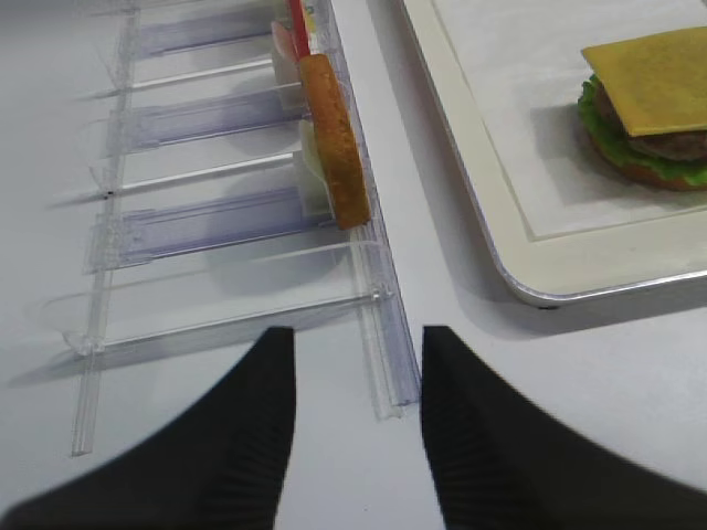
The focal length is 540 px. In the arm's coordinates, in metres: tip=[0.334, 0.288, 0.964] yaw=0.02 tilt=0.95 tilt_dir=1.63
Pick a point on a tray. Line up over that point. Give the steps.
Tray: pixel (578, 265)
Going straight down, the gripper lands at: (374, 487)
Offset right in the image: about 0.120 m
Offset up in the image: about 0.114 m
Image right, in the arm's axes = (cos(yaw), sin(yaw)) = (cos(0.02), sin(0.02)) = (1.000, 0.020)
Image up, in the arm's axes = (-sin(yaw), cos(yaw)) = (-0.020, 1.000)
Move = offset right * image right + offset up * image up = 0.120 * (1.000, 0.020) + 0.114 * (-0.020, 1.000) = (0.118, 0.116) m
New position = tip + move = (0.334, 0.288) + (0.118, 0.116) = (0.452, 0.404) m
Length of the move = sqrt(0.118^2 + 0.116^2) = 0.165 m
Lined up already (within 0.02 m)? 0.165 >= 0.02, so no
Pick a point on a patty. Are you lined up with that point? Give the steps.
Patty: pixel (676, 146)
Going straight down, the gripper lands at: (374, 487)
Offset right in the image: about 0.175 m
Offset up in the image: about 0.167 m
Image right, in the arm's axes = (cos(yaw), sin(yaw)) = (cos(0.02), sin(0.02)) = (1.000, 0.020)
Image up, in the arm's axes = (-sin(yaw), cos(yaw)) = (-0.020, 1.000)
Move = offset right * image right + offset up * image up = 0.175 * (1.000, 0.020) + 0.167 * (-0.020, 1.000) = (0.172, 0.171) m
New position = tip + move = (0.334, 0.288) + (0.172, 0.171) = (0.506, 0.459) m
Length of the move = sqrt(0.172^2 + 0.171^2) = 0.243 m
Lined up (within 0.02 m)? 0.243 >= 0.02, so no
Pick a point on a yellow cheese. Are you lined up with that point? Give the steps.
Yellow cheese: pixel (654, 76)
Going straight down, the gripper lands at: (374, 487)
Offset right in the image: about 0.174 m
Offset up in the image: about 0.214 m
Image right, in the arm's axes = (cos(yaw), sin(yaw)) = (cos(0.02), sin(0.02)) = (1.000, 0.020)
Image up, in the arm's axes = (-sin(yaw), cos(yaw)) = (-0.020, 1.000)
Move = offset right * image right + offset up * image up = 0.174 * (1.000, 0.020) + 0.214 * (-0.020, 1.000) = (0.170, 0.217) m
New position = tip + move = (0.334, 0.288) + (0.170, 0.217) = (0.504, 0.505) m
Length of the move = sqrt(0.170^2 + 0.217^2) = 0.276 m
Lined up (within 0.02 m)? 0.276 >= 0.02, so no
